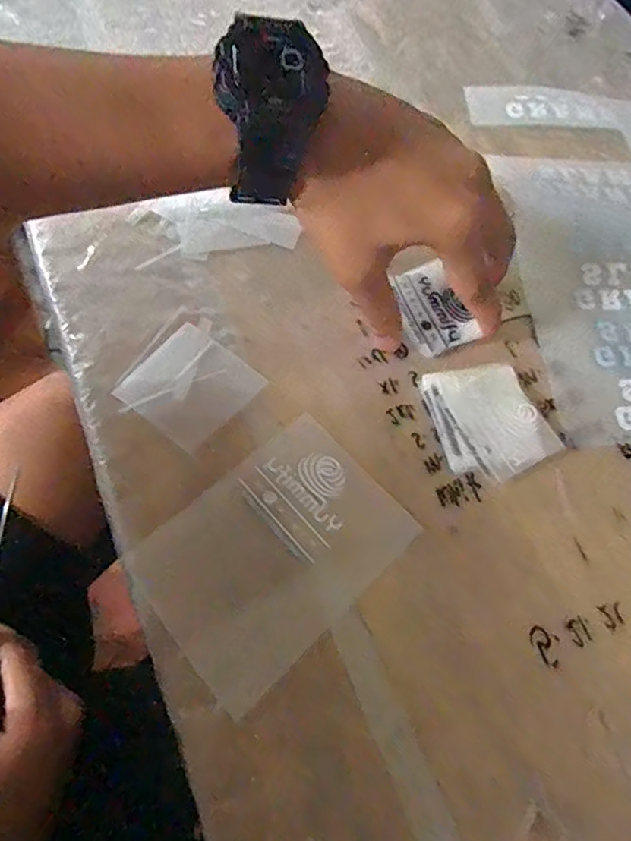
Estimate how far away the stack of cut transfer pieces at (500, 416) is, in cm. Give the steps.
Edge pixels: (459, 369), (502, 483)
True size ≈ 6.6 cm
Apparent size = √((502 − 459)² + (483 − 369)²) = 122 px
Focal length ≈ 530 px
Distance from the camera = focal length × true size / apparent size = 530 × 6.6 / 122 = 28.7 cm
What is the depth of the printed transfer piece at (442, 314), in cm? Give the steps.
Edge pixels: (415, 267), (451, 350)
True size ≈ 5.4 cm
Apparent size = √((451 − 415)² + (350 − 267)²) = 90 px
Distance from the camera = focal length × true size / apparent size = 530 × 5.4 / 90 = 31.8 cm
